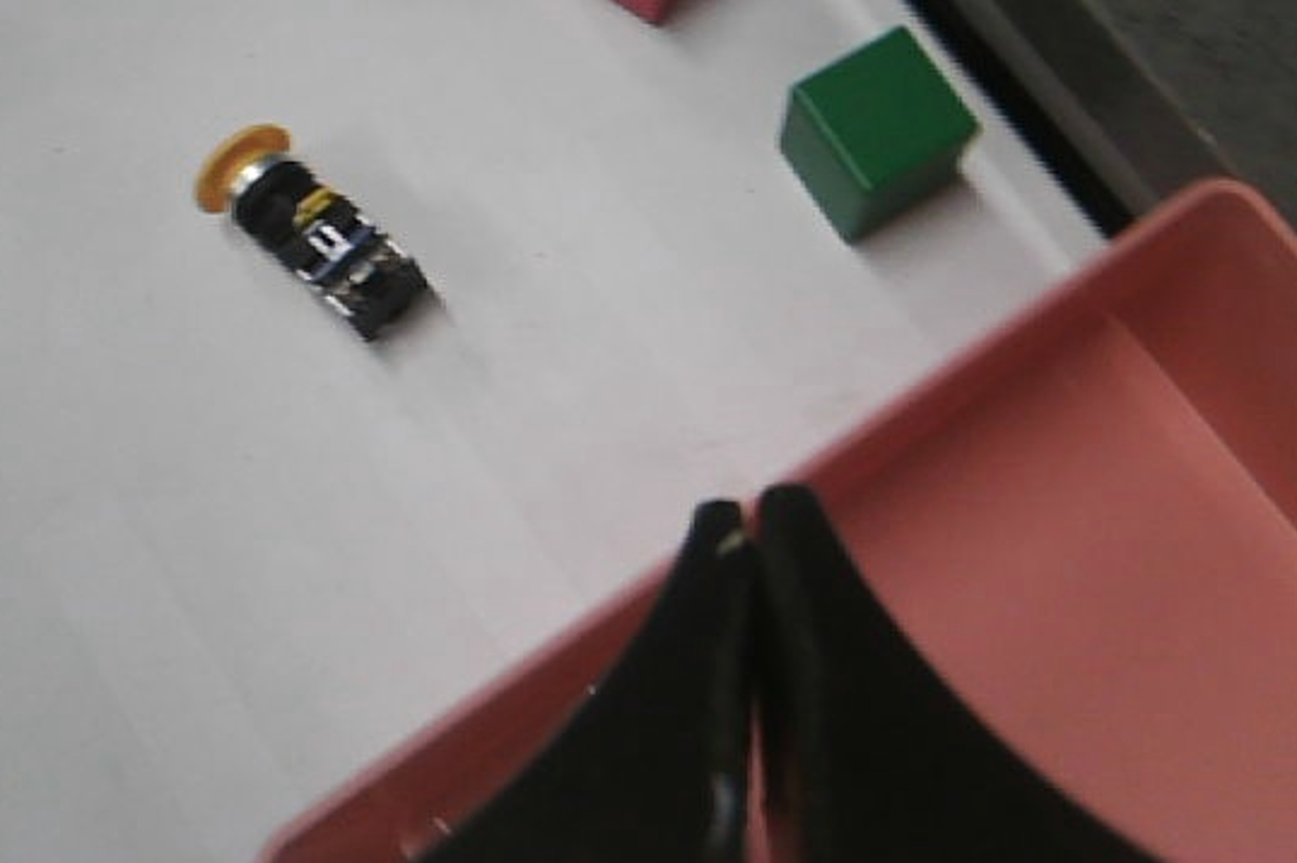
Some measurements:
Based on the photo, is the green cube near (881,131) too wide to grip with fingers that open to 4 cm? Yes.
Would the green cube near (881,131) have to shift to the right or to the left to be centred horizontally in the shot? left
